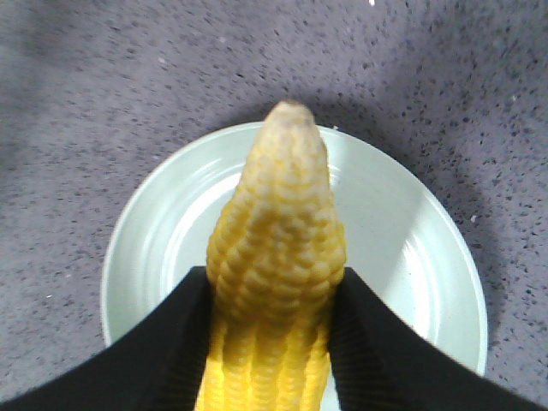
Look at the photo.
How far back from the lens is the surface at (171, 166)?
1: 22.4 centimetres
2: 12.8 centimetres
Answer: 1
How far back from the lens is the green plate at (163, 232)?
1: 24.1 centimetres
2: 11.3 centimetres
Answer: 1
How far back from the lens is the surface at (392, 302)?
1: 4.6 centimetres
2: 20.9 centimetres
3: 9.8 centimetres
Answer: 2
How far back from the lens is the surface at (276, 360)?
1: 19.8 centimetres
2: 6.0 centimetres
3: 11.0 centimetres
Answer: 3
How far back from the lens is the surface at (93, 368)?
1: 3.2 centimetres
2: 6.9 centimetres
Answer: 2
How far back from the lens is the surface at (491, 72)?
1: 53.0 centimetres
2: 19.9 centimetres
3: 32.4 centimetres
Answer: 2
